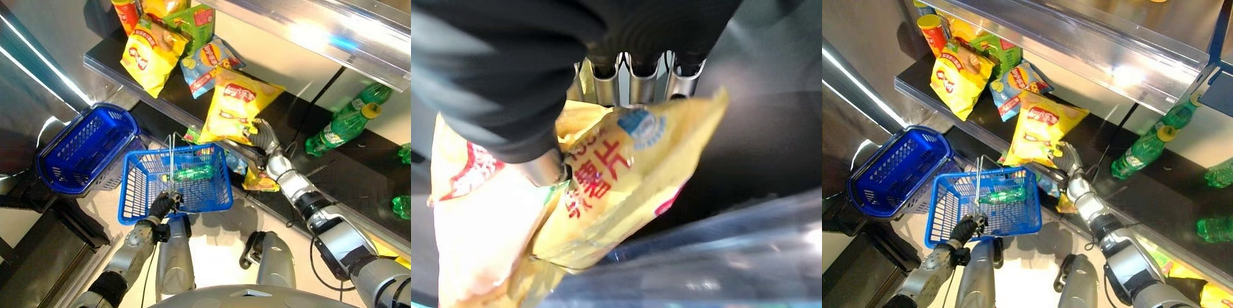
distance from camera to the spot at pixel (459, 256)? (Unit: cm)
about 13 cm
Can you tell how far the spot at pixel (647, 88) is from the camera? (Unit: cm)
about 13 cm
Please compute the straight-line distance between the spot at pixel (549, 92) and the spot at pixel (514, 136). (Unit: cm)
about 2 cm
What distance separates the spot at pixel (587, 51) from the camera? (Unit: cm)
about 7 cm
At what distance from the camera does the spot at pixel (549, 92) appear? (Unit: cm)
about 6 cm
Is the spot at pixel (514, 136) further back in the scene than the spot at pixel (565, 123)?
no
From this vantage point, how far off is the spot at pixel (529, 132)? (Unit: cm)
about 7 cm
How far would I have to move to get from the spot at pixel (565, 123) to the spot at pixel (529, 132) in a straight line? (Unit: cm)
about 6 cm
